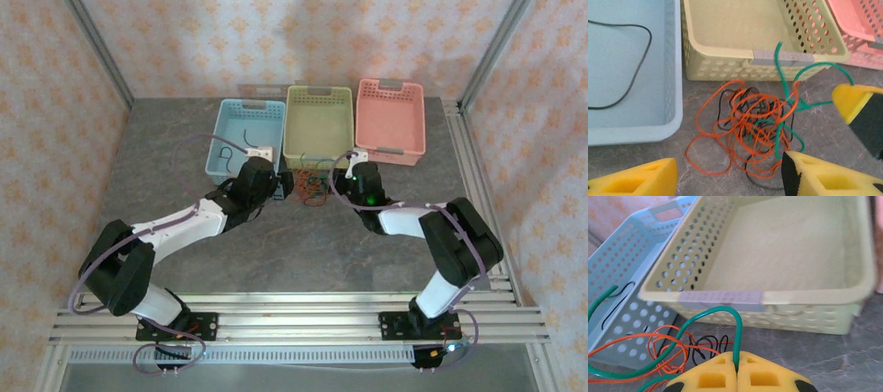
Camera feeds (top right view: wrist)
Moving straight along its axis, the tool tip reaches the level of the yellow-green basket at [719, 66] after 15 centimeters.
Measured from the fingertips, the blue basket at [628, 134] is 8 centimeters away.
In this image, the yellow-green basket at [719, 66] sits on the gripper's left.
